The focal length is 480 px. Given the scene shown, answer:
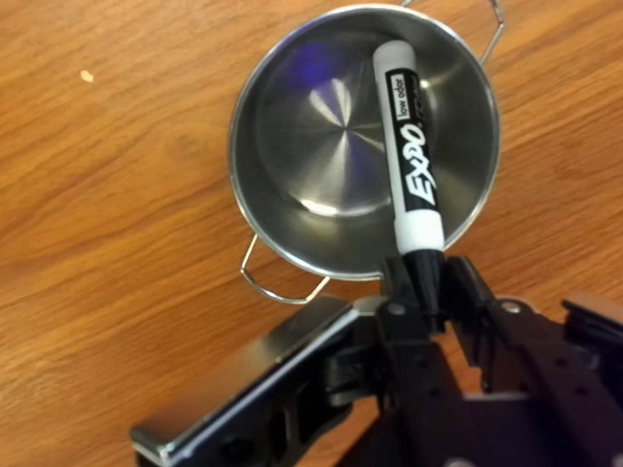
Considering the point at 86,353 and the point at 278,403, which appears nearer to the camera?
the point at 278,403

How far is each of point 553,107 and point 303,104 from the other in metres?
0.119

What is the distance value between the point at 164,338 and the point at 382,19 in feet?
0.629

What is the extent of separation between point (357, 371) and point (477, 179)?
9.3 cm

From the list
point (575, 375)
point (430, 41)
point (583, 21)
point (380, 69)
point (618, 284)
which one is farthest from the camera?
point (618, 284)

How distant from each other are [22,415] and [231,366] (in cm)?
22.9

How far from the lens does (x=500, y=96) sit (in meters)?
0.218

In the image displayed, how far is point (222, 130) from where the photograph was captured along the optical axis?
0.225 metres

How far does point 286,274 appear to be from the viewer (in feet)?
0.813

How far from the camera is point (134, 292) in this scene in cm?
25.1

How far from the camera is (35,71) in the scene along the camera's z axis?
217 mm

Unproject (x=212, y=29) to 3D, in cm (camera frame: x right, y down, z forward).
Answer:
(-4.3, -8.9, 21.1)

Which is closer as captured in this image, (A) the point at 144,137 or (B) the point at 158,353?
(A) the point at 144,137

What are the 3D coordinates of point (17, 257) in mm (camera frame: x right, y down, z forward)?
(-143, 12, 245)

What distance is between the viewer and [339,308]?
12.6cm

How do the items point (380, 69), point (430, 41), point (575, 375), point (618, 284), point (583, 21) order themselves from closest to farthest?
point (575, 375) → point (430, 41) → point (380, 69) → point (583, 21) → point (618, 284)

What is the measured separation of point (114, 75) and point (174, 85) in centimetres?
2.6

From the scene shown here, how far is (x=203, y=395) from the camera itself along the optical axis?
0.097 metres

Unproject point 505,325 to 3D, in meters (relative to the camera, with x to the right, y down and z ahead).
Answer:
(0.047, 0.023, 0.113)

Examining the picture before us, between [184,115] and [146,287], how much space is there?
0.295 feet

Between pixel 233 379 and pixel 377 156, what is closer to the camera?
pixel 233 379

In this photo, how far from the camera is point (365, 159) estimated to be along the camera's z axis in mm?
226

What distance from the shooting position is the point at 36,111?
0.730 ft
